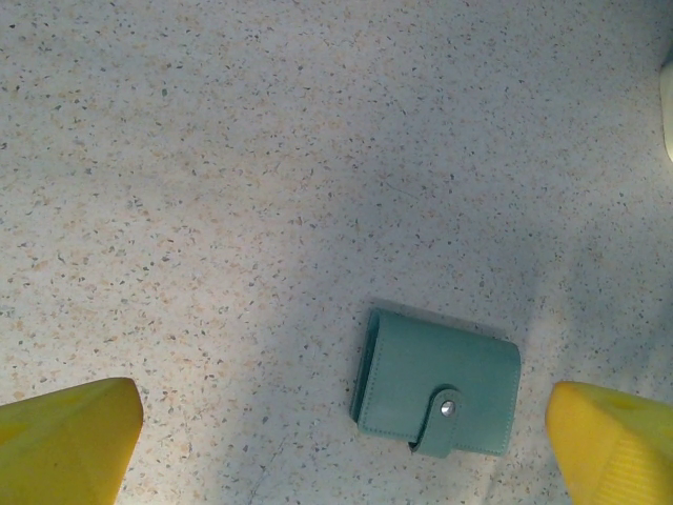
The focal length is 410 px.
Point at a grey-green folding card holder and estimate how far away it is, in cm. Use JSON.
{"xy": [437, 386], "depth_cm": 25.5}
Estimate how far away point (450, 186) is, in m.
0.311
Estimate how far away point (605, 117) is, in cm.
37.0
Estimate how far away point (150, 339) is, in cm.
23.6
